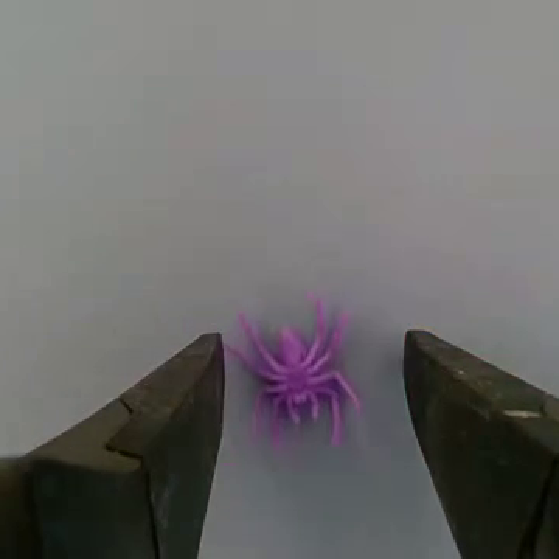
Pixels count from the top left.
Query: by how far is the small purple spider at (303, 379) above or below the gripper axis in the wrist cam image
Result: In the eye-in-hand camera, the up/down gap between the gripper's aim and the small purple spider at (303, 379) is 0.5 cm down.
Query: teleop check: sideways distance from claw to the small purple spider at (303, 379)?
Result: Taken left-right from the claw, the small purple spider at (303, 379) is located 0.2 cm left.
